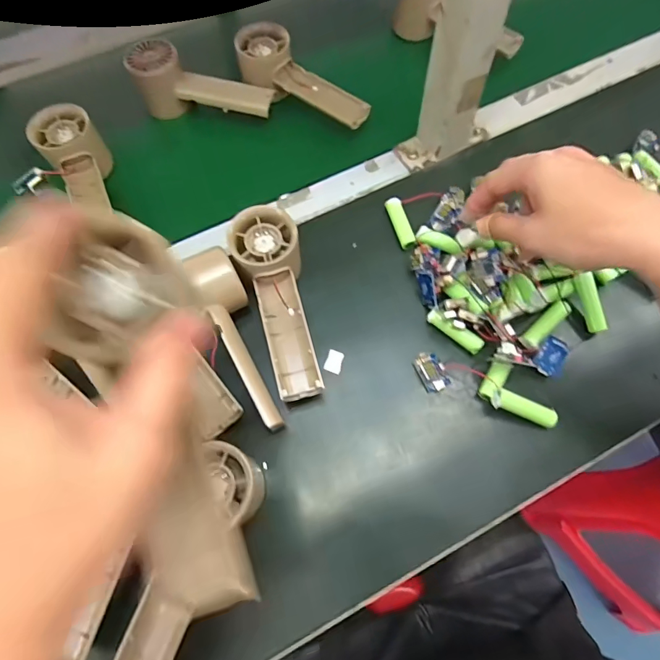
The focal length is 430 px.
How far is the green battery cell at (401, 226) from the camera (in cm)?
39.9
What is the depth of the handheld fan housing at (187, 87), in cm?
45.5
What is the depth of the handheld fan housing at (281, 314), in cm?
35.2
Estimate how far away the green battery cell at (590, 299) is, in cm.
35.8
